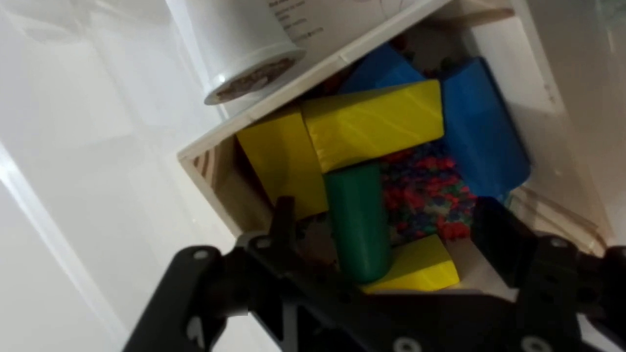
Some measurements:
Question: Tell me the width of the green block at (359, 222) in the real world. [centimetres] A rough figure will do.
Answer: 3

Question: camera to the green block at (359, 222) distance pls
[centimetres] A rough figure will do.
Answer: 18

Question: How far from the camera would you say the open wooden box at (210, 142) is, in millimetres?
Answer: 134

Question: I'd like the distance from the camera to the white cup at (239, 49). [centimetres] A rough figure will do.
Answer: 14

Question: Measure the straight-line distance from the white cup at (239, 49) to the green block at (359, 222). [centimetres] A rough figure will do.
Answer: 10

